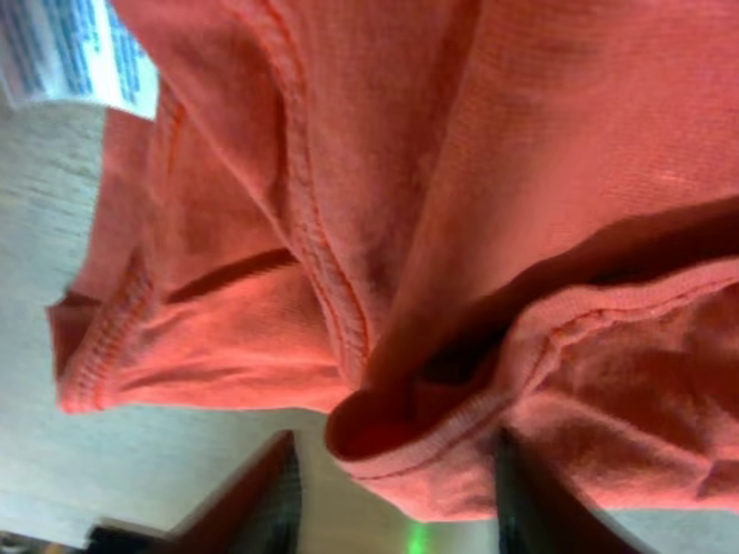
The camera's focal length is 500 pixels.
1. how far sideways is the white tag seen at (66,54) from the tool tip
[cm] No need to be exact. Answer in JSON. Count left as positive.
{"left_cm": 5}
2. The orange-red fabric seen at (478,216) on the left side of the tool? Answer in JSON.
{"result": false}
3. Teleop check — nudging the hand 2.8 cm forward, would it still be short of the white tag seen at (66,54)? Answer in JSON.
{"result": false}
